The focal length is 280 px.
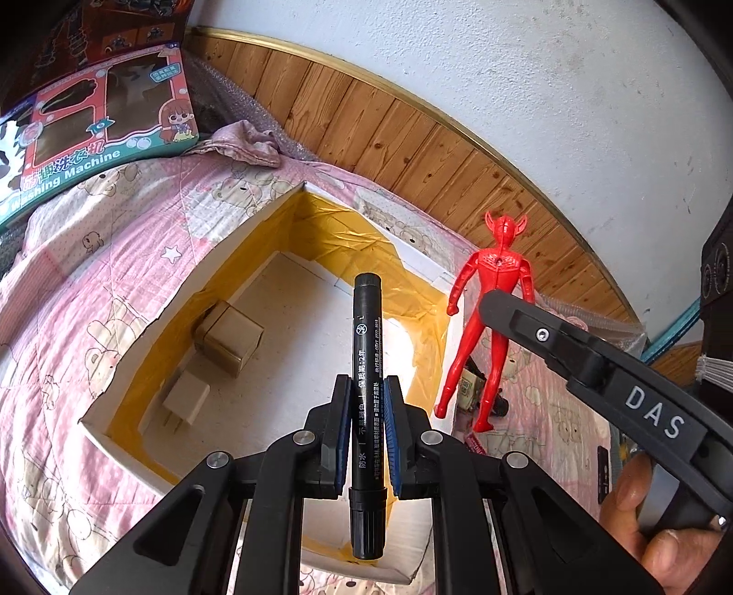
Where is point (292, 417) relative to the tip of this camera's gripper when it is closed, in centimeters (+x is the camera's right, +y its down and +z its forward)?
(-7.5, 7.4, 13.3)

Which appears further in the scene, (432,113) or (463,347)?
(432,113)

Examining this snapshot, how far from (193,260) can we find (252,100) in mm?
392

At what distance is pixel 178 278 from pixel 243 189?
206 millimetres

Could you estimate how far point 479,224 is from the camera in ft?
1.957

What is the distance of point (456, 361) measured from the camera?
0.476 ft

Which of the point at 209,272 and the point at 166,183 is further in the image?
the point at 166,183

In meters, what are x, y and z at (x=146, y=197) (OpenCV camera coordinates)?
(-0.316, -0.162, 0.288)

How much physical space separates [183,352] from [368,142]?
504 mm

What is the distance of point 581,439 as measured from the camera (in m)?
0.486

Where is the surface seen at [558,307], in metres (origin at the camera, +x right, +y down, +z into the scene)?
(0.587, -0.008, 0.717)

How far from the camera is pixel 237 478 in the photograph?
0.062 metres

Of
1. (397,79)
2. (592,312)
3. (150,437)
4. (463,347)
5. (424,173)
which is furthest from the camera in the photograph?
(592,312)

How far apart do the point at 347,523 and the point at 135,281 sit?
352mm

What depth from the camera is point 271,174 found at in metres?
0.452

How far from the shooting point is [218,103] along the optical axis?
411mm

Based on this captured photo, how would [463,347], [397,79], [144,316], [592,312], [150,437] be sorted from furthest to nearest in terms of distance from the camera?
[592,312]
[397,79]
[144,316]
[150,437]
[463,347]

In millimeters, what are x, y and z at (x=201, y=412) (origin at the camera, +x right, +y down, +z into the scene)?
(-155, 96, 220)

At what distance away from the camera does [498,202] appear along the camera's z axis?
543mm

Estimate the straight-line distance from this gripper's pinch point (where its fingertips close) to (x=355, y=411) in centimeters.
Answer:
2.2

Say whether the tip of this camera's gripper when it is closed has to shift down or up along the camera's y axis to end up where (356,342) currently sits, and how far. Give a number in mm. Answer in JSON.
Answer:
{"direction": "up", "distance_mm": 21}

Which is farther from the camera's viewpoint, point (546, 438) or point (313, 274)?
point (546, 438)

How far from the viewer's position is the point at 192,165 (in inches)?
13.74

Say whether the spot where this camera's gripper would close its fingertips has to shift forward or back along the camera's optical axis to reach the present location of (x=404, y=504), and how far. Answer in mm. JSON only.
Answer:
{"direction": "forward", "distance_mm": 50}

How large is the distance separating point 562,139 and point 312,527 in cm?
74.7

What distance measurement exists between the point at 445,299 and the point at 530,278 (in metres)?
0.208

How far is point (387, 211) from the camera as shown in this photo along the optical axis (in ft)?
1.827
